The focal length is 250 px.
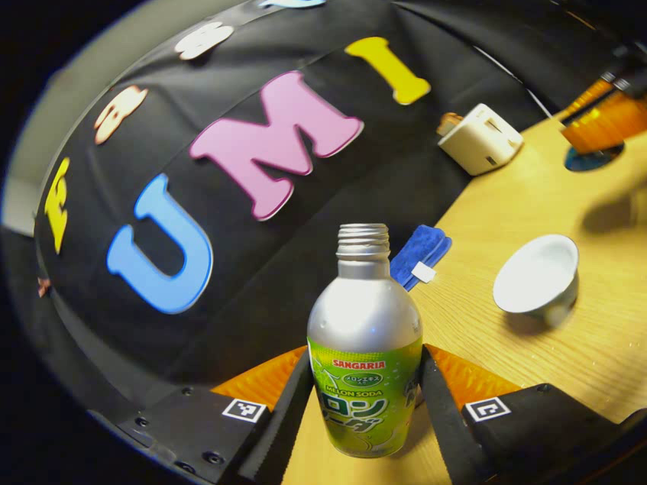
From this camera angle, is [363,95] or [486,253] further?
[363,95]

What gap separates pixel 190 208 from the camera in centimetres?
51.1

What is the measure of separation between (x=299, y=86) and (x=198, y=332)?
75.9 cm

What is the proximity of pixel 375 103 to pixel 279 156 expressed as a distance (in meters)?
0.303

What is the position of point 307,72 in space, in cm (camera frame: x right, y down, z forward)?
(-6.7, -50.7, 50.4)

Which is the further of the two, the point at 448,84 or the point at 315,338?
the point at 448,84

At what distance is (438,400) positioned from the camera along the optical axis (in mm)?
75

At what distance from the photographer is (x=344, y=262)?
0.123 metres

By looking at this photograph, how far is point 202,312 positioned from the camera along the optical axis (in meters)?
0.544

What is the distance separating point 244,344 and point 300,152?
55.6 centimetres

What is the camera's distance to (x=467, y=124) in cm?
44.3

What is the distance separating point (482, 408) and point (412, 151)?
64.3 cm

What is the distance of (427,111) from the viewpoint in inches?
22.00

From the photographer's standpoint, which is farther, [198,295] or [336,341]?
[198,295]

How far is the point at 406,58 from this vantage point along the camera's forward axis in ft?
1.707

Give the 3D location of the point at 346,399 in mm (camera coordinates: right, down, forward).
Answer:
(8, 94, 104)

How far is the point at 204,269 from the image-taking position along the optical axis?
524mm
